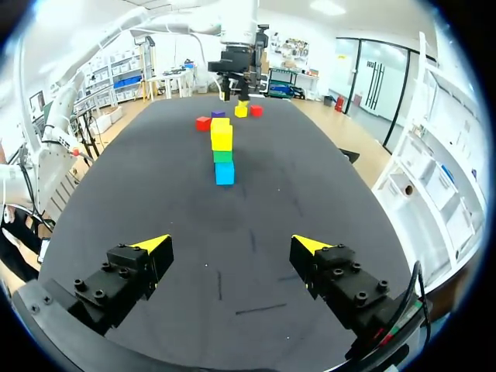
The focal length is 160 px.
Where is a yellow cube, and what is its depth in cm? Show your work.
Position in the image: (221, 136)
Opposite edges: (221, 125), (221, 150)
Span in the image = 150 - 125 = 25 px
Real span ≈ 3.8 cm
Distance from the camera = focal length × real span / span in the image = 160 × 3.8 / 25 = 24.3 cm
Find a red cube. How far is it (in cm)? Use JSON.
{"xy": [204, 122], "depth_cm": 40.6}
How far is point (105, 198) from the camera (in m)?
0.23
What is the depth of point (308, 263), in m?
0.08
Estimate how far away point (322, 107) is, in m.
3.51
